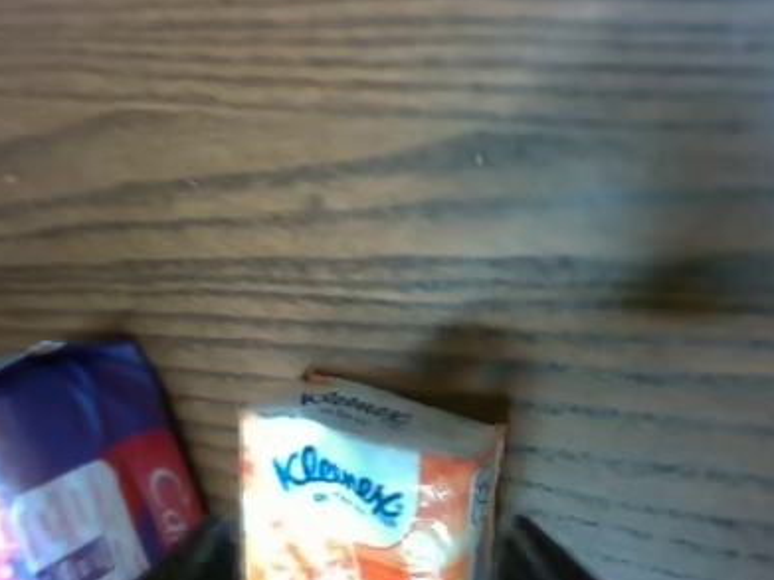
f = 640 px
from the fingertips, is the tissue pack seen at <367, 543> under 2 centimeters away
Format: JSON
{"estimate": false}
